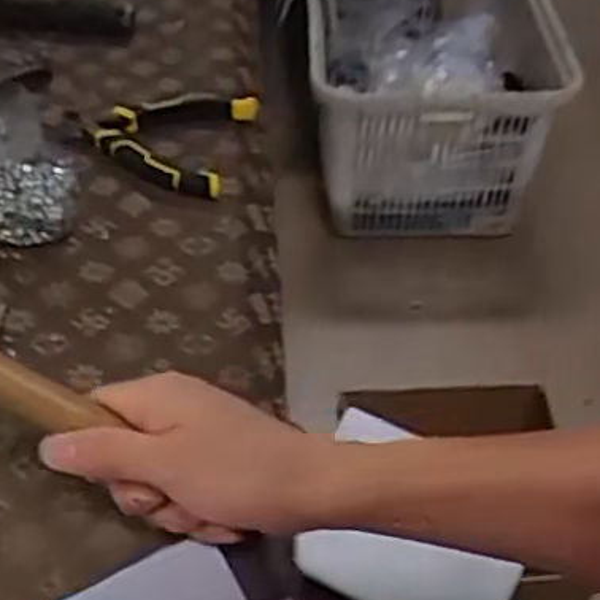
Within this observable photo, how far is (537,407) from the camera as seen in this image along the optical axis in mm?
1064

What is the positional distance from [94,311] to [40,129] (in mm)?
200

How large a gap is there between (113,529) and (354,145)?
49.78 inches

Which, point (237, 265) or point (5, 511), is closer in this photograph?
point (5, 511)

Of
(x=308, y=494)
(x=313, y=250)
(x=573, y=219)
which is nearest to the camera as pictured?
(x=308, y=494)

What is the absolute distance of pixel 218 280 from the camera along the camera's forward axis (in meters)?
0.63

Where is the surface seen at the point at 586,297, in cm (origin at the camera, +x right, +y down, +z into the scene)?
(60.3, -0.4, 197.1)

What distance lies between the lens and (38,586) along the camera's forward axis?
469 millimetres

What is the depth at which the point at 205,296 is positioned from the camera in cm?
61.7

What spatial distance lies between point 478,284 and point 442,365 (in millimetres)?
172

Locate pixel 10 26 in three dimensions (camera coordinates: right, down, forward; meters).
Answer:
(-0.268, -0.252, 0.870)

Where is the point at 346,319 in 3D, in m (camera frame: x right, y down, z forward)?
(0.084, 0.036, 1.678)

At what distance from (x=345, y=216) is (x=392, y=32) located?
52.8 centimetres

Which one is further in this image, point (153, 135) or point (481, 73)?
point (481, 73)

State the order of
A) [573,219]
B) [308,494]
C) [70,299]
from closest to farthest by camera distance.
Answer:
1. [308,494]
2. [70,299]
3. [573,219]

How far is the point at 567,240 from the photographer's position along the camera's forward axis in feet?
6.35

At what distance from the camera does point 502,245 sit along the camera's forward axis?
5.981 ft

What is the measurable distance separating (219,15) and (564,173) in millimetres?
1205

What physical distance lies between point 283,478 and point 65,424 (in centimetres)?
10.9

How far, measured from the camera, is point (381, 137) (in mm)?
1671

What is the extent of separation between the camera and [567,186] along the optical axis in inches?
75.73

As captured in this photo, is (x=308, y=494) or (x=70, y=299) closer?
(x=308, y=494)

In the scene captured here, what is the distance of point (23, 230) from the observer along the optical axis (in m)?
0.64
